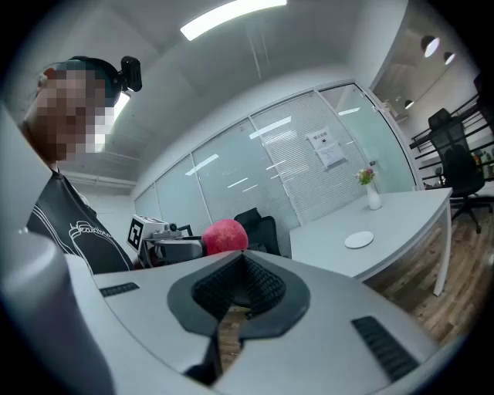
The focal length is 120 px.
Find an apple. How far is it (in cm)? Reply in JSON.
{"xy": [225, 236], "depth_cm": 16.7}
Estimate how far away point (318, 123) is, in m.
1.271
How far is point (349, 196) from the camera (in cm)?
113.3
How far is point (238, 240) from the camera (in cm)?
17.1
